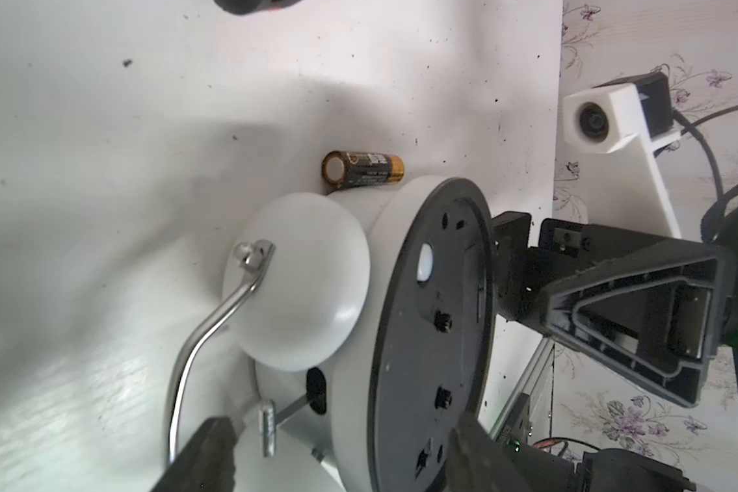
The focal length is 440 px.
Distance from the fingertips to the battery at (348, 169): 0.10 m.
